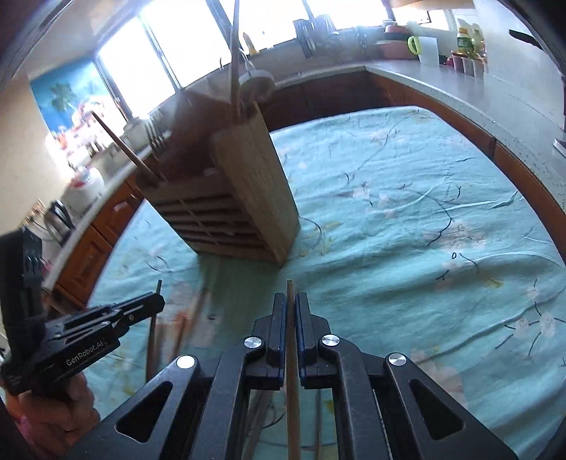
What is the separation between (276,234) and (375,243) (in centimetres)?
9.4

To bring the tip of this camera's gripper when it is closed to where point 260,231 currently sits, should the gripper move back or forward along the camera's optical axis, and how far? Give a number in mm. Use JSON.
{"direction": "forward", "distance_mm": 52}

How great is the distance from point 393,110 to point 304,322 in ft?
1.62

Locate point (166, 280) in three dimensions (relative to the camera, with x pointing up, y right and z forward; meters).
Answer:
(-0.052, -0.168, 0.266)

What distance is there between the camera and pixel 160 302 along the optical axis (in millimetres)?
165

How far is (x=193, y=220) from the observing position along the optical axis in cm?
20.9

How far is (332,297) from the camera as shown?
0.18 metres

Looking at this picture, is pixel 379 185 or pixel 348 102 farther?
pixel 348 102

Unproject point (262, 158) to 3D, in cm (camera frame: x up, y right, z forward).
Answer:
(6.9, -2.0, 16.8)

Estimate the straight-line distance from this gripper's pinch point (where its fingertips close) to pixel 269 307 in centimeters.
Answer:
6.8

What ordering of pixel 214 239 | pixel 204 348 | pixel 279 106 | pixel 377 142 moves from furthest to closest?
pixel 279 106 > pixel 377 142 > pixel 214 239 > pixel 204 348

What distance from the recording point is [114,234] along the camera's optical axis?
0.91 m

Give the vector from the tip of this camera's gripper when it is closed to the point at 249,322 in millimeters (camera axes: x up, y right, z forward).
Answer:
(-36, -36, 58)

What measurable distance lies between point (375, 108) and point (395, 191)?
39.22 inches

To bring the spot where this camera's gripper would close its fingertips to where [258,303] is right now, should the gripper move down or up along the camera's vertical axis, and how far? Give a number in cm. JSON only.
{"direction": "down", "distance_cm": 2.1}

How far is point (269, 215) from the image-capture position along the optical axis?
0.19 metres

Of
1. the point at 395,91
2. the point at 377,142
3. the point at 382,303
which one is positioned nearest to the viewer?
the point at 382,303

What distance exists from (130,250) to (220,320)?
1.049ft

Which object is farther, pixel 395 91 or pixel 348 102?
pixel 348 102

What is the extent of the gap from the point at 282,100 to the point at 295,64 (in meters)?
0.53

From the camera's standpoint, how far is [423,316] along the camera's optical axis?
0.447ft

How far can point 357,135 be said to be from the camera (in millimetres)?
345

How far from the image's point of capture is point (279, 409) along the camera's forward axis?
12.8 centimetres

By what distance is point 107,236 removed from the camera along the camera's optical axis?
0.85m

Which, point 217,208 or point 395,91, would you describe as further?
point 395,91

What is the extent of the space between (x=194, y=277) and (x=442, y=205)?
30.2cm

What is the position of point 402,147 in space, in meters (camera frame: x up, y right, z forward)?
(0.148, 0.179, 0.281)
